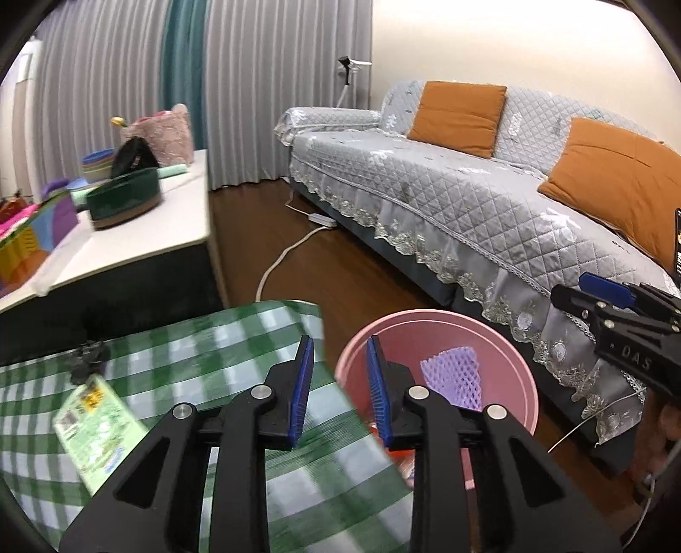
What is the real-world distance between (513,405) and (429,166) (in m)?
0.58

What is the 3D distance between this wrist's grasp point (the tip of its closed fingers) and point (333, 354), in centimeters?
53.4

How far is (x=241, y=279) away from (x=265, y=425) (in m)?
0.89

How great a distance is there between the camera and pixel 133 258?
20.7 cm

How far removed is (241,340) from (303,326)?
72 millimetres

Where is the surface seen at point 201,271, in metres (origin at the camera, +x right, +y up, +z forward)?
(-0.152, 0.007, 0.259)

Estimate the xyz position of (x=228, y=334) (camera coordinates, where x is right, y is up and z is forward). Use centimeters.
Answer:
(-12.5, -6.4, 26.7)

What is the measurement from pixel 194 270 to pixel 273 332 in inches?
4.35

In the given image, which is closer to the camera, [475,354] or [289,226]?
[475,354]

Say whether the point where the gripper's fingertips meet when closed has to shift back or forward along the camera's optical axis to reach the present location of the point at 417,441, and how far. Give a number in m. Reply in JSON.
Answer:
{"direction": "back", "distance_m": 0.067}

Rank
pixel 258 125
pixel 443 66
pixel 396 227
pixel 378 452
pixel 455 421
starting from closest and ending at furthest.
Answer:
pixel 455 421, pixel 378 452, pixel 396 227, pixel 443 66, pixel 258 125

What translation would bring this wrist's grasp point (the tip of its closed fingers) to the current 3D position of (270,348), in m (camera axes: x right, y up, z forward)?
(-0.072, -0.038, 0.126)

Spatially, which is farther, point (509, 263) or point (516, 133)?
point (516, 133)

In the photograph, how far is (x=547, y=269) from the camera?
38.6 centimetres

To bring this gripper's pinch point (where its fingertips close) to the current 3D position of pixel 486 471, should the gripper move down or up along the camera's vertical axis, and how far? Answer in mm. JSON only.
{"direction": "down", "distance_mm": 19}

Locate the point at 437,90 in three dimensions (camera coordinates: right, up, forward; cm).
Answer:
(51.7, 100.0, 107.1)

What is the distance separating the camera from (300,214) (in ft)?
4.60

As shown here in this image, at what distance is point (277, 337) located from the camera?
0.27 meters

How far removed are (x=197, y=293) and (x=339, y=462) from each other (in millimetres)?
228

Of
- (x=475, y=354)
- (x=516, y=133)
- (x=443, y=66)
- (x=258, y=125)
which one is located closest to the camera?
(x=475, y=354)

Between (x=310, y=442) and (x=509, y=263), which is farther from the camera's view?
(x=509, y=263)

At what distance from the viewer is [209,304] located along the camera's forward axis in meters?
0.28

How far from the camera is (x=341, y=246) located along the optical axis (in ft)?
3.60

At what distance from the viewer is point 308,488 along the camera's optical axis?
14.4 cm

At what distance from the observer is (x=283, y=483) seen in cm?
14.6

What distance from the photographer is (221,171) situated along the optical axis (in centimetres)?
181.6

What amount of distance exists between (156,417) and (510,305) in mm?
633
